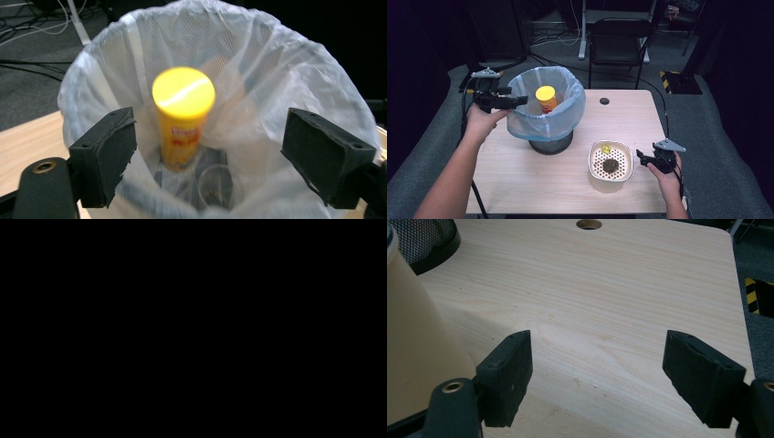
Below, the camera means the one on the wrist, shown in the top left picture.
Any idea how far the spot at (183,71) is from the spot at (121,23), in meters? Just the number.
0.079
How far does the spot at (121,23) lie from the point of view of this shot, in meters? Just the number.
0.196
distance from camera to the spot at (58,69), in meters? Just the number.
1.417
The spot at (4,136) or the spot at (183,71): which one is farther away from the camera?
spot at (4,136)
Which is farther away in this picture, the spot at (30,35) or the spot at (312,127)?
spot at (30,35)
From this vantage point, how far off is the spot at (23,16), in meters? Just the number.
1.713
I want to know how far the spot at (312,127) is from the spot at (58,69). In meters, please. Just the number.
1.711
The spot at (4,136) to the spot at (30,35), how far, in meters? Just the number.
1.679
